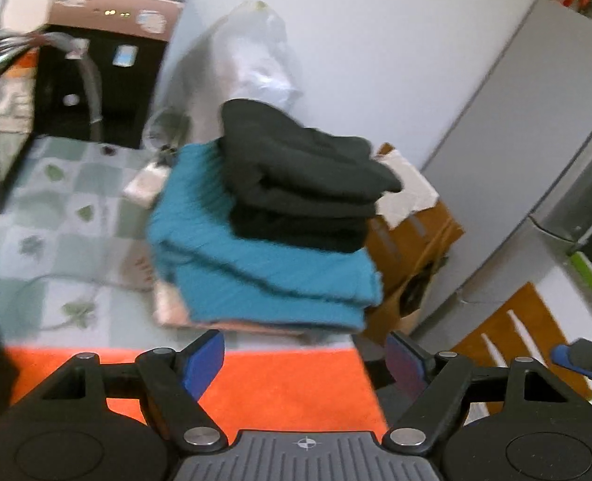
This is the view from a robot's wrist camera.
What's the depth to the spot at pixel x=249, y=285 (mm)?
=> 434
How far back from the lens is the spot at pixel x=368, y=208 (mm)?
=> 449
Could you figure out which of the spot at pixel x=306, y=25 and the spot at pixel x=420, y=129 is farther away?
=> spot at pixel x=420, y=129
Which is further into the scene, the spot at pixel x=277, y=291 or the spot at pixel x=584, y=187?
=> spot at pixel x=584, y=187
